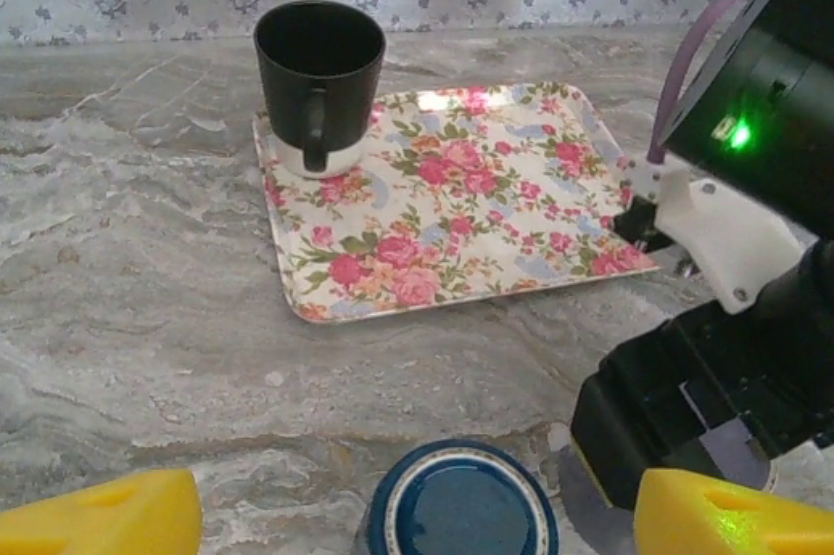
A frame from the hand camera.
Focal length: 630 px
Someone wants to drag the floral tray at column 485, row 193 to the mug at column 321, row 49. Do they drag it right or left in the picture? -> left
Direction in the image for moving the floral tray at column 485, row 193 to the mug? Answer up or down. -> up
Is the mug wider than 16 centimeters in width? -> no
